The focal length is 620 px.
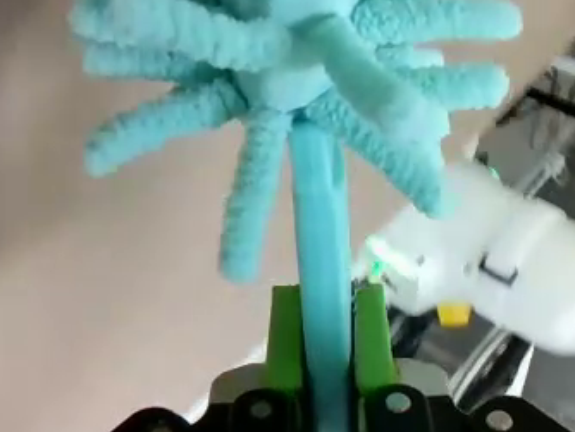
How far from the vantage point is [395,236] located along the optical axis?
0.56m

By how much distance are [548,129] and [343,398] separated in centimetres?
282.1

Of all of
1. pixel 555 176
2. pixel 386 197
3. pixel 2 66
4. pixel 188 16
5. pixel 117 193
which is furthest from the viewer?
pixel 555 176

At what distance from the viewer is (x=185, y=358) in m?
0.29

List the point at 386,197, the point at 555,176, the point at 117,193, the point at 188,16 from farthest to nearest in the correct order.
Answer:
the point at 555,176 → the point at 386,197 → the point at 117,193 → the point at 188,16

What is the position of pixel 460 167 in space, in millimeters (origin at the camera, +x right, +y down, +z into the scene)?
(160, -44, 562)

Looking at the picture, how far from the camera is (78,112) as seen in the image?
7.49 inches

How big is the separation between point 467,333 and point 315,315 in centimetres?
72.3

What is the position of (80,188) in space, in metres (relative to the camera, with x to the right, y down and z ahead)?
(-0.070, -0.009, 0.204)

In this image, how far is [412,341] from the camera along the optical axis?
793 mm

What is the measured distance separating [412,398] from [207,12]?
7.6cm

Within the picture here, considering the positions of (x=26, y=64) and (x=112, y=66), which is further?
(x=26, y=64)

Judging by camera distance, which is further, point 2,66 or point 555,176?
point 555,176

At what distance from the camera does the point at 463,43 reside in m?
0.34

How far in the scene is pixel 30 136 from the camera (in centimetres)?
18.2

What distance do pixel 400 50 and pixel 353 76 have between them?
0.098ft

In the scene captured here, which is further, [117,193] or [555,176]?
[555,176]

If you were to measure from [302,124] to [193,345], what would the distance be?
20.0 cm

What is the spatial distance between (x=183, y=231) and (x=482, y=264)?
329 millimetres

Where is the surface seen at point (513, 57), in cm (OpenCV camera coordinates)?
(15.3, -10.7, 39.5)

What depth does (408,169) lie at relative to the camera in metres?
0.11

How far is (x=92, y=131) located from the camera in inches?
7.74

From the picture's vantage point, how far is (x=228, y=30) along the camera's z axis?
0.305 ft
